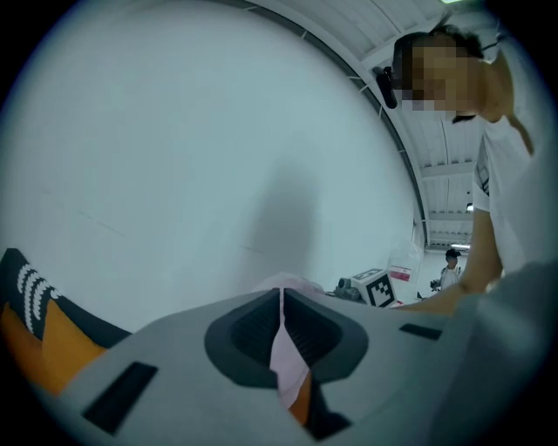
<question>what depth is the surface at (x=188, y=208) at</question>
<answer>Its depth is about 0.291 m.</answer>
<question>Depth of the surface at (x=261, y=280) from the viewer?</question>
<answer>Its depth is about 0.381 m.</answer>
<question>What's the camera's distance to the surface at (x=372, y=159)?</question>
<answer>Looks like 0.760 m.</answer>
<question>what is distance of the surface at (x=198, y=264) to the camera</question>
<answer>0.300 m from the camera.</answer>
